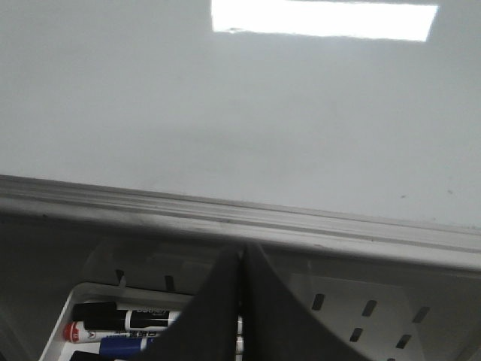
Query: Compute the x-y correction (end-effector frame, no approach) needed to point the gripper at the marker at [76, 334]. [centimetres] Answer in JSON. Positive means left and up.
Result: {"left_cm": 12.7, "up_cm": -14.4}
Query: how far ahead along the gripper direction is the marker at [76, 334]
[centimetres] Answer in JSON.
Result: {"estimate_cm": 12.5}
